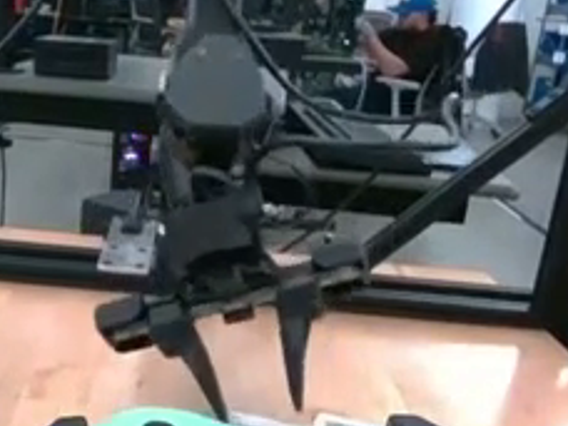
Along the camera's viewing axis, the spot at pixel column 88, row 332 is 66 cm out.
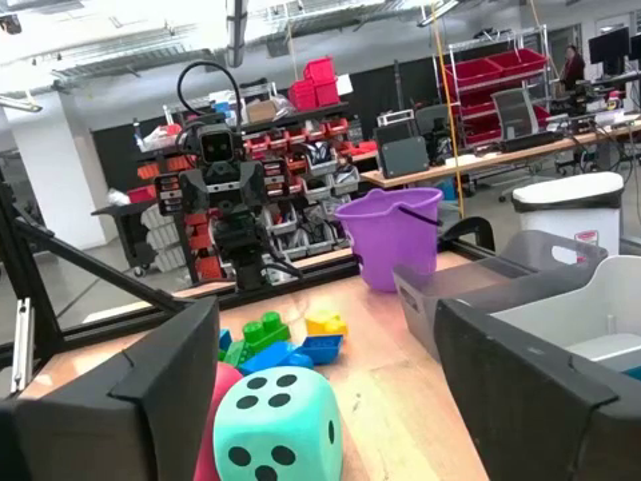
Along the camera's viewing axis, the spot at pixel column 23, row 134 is 452 cm out.
